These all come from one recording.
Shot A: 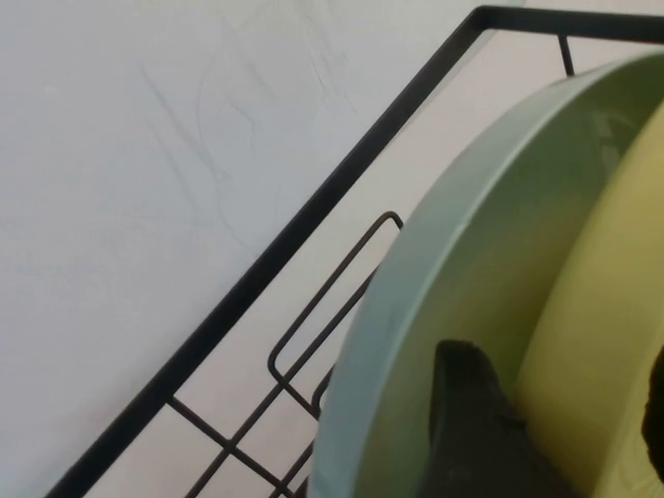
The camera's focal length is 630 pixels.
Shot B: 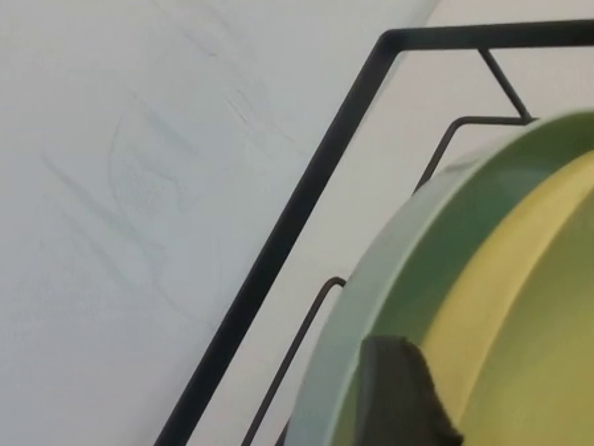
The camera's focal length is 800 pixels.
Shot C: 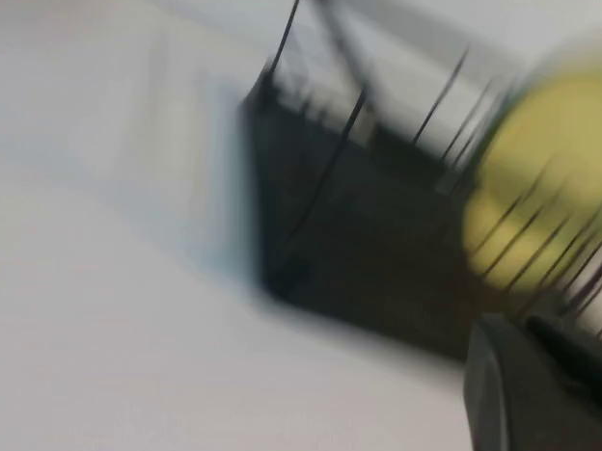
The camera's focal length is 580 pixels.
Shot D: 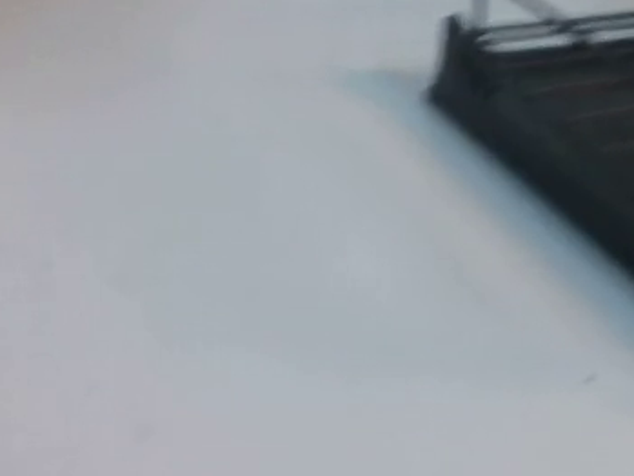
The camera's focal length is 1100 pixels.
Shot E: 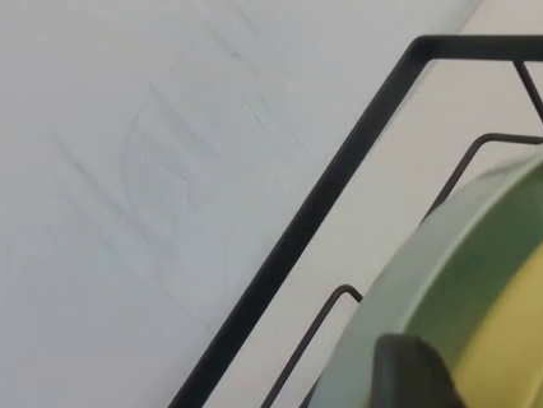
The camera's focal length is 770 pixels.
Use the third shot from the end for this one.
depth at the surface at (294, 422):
12.2 inches.
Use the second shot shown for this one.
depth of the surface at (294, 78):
18.1 inches.
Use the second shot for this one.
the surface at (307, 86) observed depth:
18.3 inches.
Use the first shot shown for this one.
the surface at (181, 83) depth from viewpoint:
13.6 inches.
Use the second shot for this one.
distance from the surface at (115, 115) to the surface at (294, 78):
4.3 inches.
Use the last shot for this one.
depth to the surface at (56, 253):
15.0 inches.
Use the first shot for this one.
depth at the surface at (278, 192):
15.9 inches.
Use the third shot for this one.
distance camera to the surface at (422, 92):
31.0 inches.
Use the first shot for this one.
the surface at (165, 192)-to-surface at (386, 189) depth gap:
2.5 inches.
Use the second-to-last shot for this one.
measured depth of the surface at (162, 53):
24.9 inches.
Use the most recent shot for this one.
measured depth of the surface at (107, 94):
15.1 inches.
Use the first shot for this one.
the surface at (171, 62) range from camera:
13.3 inches.
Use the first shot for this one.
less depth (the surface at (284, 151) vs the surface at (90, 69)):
The surface at (90, 69).
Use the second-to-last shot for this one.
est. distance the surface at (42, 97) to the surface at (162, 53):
3.3 inches.
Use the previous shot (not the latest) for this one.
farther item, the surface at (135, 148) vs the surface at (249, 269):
The surface at (135, 148).
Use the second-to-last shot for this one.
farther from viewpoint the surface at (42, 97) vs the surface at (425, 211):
The surface at (42, 97).
